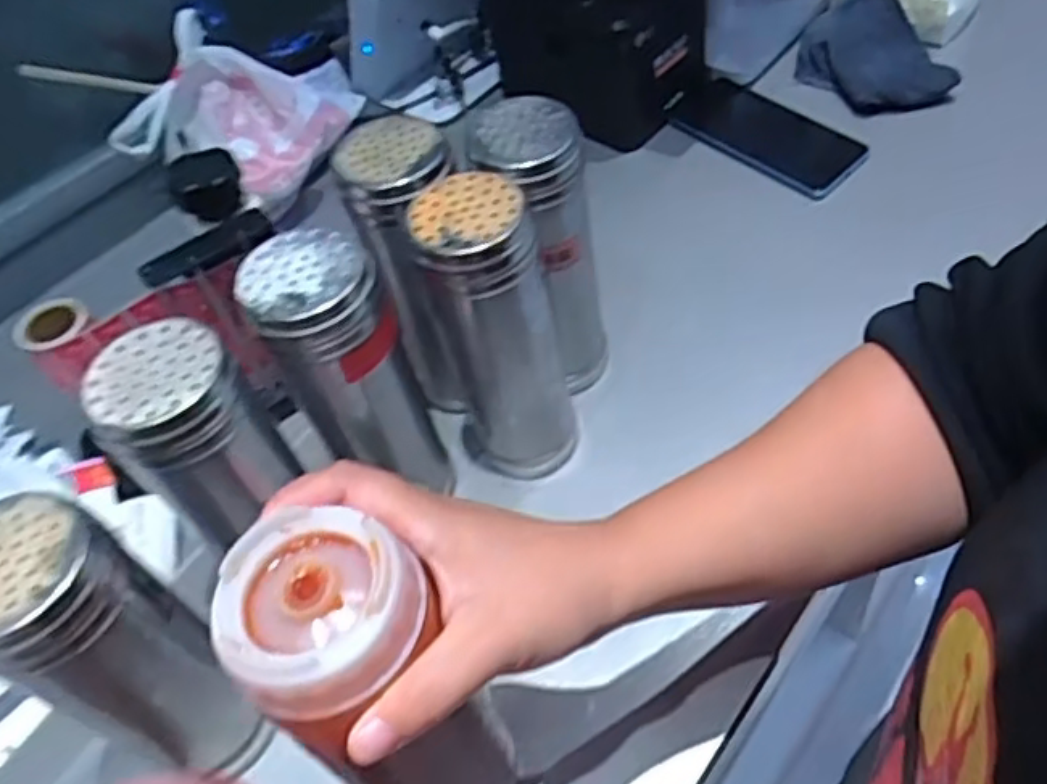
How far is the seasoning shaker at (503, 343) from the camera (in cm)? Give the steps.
Edges: (454, 171), (536, 478)
Real size across the line of sight ≈ 18.2 cm
Size in pixels = √((536 − 454)² + (478 − 171)²) = 318 px
Focal length ≈ 900 px
Distance = focal length × real size ÷ size in pixels = 900 × 18.2 ÷ 318 = 51.5 cm
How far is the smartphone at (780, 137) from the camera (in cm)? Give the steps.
Edges: (684, 97), (847, 176)
Real size across the line of sight ≈ 15.5 cm
Size in pixels = √((847 − 684)² + (176 − 97)²) = 181 px
Distance = focal length × real size ÷ size in pixels = 900 × 15.5 ÷ 181 = 77.1 cm
